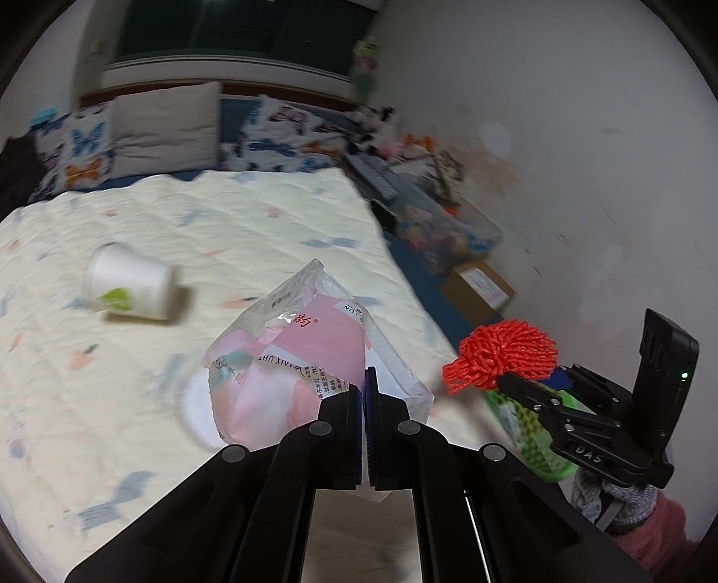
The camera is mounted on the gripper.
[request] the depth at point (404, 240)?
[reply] 111.5 centimetres
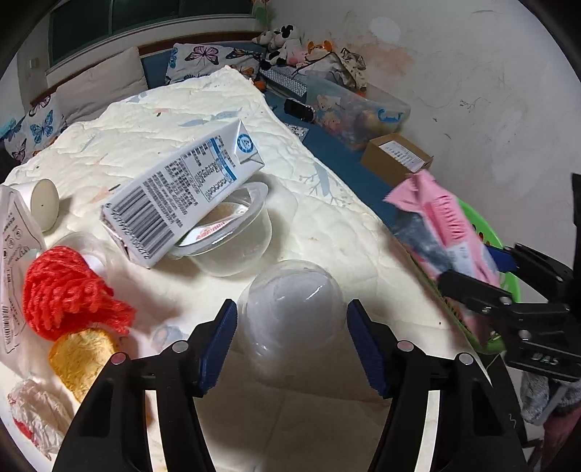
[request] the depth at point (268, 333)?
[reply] 11.0 centimetres
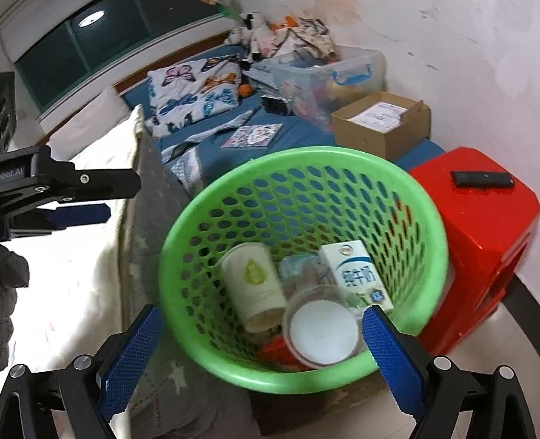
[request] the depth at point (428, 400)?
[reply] 5.3 centimetres
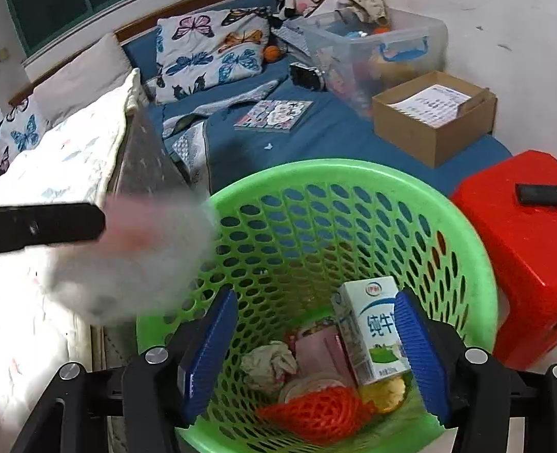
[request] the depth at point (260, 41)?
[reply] 137.6 centimetres
